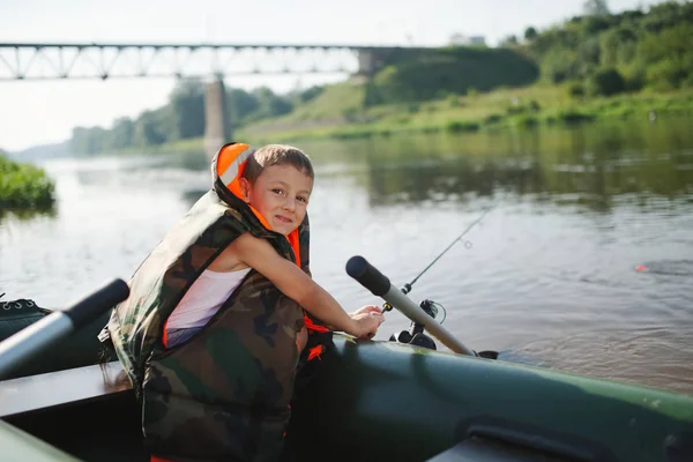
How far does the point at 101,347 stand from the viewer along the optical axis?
374cm

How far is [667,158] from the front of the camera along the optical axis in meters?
17.2

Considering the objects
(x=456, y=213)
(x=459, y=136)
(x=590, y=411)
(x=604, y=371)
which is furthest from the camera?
(x=459, y=136)

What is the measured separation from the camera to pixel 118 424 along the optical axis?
2.93 meters

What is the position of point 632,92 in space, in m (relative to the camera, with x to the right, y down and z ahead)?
(21.17, -10.22, 59.22)

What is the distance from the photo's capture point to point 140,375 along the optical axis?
259 centimetres

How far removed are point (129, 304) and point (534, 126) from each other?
49.4 meters

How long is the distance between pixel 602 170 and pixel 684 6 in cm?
7292

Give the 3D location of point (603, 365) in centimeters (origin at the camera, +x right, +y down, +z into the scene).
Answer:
(160, 84, 496)

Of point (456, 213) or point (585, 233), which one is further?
point (456, 213)

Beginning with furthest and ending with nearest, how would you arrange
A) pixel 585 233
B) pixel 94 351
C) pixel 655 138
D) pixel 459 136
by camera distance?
pixel 459 136 > pixel 655 138 > pixel 585 233 > pixel 94 351

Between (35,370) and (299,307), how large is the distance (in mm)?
1707

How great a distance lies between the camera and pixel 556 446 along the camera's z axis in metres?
2.23

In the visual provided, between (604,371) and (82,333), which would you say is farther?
(604,371)

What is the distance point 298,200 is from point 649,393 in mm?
1229

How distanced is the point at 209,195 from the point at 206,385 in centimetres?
66

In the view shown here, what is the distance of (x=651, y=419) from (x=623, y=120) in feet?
148

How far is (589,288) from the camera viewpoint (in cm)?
673

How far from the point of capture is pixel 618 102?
53.3m

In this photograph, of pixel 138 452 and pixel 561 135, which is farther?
pixel 561 135

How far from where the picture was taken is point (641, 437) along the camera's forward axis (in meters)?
2.14

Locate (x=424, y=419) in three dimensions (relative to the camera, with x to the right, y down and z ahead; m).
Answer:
(0.24, 0.59, 2.49)

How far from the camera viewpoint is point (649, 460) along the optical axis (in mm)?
2094
